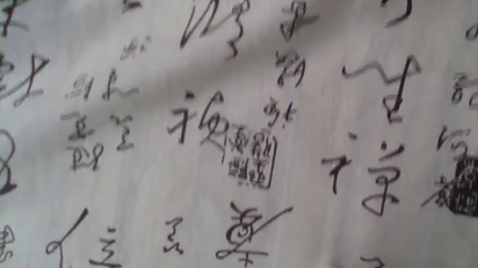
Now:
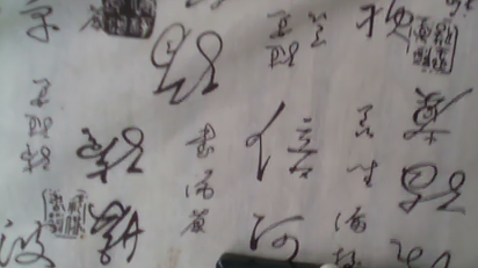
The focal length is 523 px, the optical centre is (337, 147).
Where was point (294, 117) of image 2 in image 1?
[97, 226]
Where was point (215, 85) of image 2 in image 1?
[12, 185]
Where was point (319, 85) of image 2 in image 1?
[126, 192]
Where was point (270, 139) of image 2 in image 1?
[71, 248]
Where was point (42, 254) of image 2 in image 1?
out of view
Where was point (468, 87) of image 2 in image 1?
[287, 205]
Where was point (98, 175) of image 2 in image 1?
out of view
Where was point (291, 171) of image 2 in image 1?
out of view
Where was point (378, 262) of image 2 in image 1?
out of view
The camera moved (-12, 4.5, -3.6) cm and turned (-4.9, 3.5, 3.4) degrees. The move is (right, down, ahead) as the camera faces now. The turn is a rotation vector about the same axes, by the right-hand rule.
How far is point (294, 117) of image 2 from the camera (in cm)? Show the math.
In image 1: (97, 226)
Lens distortion: small
Corrected for the turn = (97, 226) rotated by (4.9, -3.5, -3.4) degrees = (64, 198)
Disparity in x = 64 - 294 = -230 px
Pixels from centre = 64 - 337 = -273 px
Depth = (focal length * move right - pixels from centre * move ahead) / disparity = (523 * (-12) - (-273) * (-3.6)) / (-230) = (-6276 - 982.8) / (-230) = -7258.8 / (-230) = 31.6 cm
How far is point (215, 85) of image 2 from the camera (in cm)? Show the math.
In image 1: (12, 185)
Lens distortion: small
Corrected for the turn = (12, 185) rotated by (4.9, -3.5, -3.4) degrees = (-31, 162)
Disparity in x = -31 - 215 = -246 px
Pixels from centre = -31 - 337 = -368 px
Depth = (focal length * move right - pixels from centre * move ahead) / disparity = (523 * (-12) - (-368) * (-3.6)) / (-246) = (-6276 - 1324.8) / (-246) = -7600.8 / (-246) = 30.9 cm
